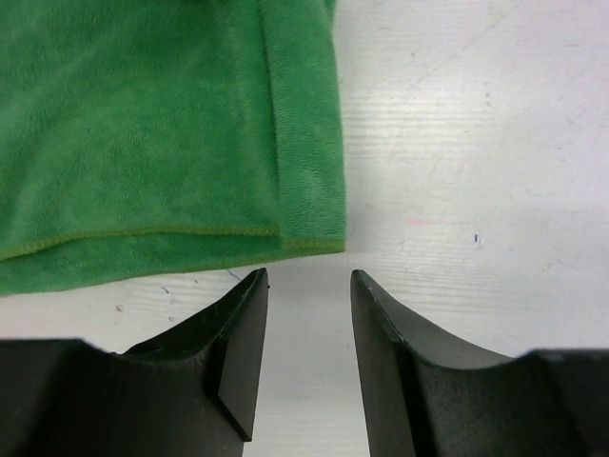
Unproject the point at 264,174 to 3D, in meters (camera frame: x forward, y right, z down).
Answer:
(0.194, -0.025, -0.031)

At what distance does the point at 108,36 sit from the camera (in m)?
0.187

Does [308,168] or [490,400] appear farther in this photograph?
[308,168]

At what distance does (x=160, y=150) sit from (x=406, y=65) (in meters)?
0.139

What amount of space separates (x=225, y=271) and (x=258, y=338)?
3.99 inches

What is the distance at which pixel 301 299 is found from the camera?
0.713ft

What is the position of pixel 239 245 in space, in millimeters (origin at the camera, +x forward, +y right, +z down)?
(209, -41, 6)

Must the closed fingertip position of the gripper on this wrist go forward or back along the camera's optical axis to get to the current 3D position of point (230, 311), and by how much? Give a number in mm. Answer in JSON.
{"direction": "back", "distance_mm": 51}

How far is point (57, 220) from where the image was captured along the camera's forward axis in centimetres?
20.7

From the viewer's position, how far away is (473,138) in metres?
0.201

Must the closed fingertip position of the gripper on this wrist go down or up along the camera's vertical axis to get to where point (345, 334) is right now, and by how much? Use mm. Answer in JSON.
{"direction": "down", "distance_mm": 41}

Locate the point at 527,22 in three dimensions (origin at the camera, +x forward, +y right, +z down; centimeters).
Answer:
(19.2, 11.2, -11.0)

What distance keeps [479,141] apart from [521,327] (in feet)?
0.356

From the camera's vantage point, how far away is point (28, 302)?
0.226 meters

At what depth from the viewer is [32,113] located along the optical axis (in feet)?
0.637

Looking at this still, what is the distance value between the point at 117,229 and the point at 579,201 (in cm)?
25.7

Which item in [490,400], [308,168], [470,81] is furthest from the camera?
[470,81]

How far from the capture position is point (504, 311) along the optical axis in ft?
0.698

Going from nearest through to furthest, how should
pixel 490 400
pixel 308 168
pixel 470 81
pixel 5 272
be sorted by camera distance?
pixel 490 400, pixel 308 168, pixel 470 81, pixel 5 272

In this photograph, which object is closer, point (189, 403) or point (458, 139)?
point (189, 403)

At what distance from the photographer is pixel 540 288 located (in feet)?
0.688

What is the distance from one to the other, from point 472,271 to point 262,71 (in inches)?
6.14

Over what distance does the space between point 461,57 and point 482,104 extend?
0.088ft

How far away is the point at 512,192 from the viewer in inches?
8.02

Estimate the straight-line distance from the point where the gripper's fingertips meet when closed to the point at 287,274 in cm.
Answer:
6.8

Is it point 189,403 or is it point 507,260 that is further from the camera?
point 507,260

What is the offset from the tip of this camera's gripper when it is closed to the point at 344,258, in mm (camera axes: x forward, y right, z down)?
(64, 20, -4)
